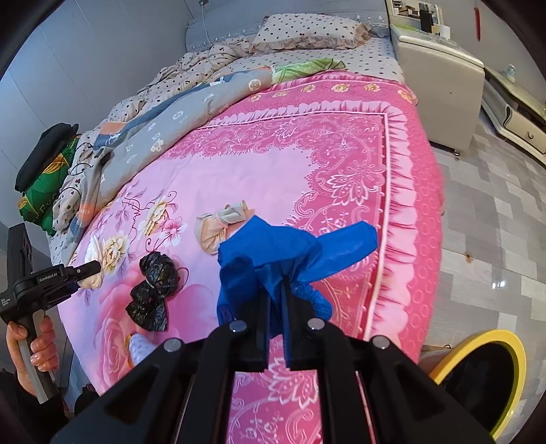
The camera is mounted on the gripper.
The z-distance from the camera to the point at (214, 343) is 6.9 centimetres.
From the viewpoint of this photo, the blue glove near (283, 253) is 12.2 centimetres away.
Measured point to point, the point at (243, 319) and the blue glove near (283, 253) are 4.7 centimetres apart.
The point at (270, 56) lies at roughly 98.4 centimetres from the camera.
